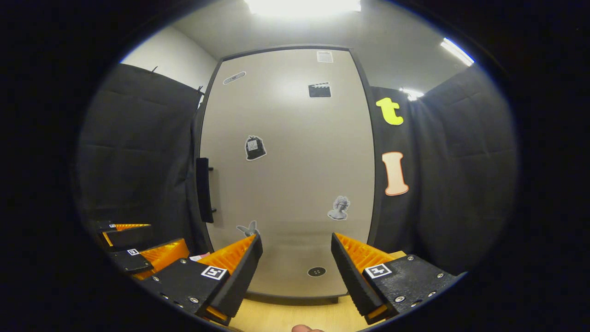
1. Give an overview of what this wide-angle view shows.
A round fisheye view shows a tall grey panel decorated with several stickers, with dark fabric hanging on both sides. Two colourful letter shapes are fixed to the right of the panel, and gripper jaws with orange parts reach in from below. Bright ceiling lights are visible at the top.
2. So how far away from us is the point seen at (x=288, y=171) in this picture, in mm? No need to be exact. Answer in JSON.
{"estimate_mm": 266}
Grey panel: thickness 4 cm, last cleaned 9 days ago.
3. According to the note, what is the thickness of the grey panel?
The grey panel is 4 cm thick.
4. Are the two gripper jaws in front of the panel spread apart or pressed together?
They are spread apart.
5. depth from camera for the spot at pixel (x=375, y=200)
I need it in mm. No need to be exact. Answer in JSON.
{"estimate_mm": 250}
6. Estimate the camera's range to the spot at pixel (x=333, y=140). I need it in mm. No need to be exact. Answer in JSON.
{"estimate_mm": 258}
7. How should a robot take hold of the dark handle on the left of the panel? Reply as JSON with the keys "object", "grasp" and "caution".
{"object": "dark handle", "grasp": "close the jaws around the upright bar from either side", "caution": "pull gently and avoid scraping the panel"}
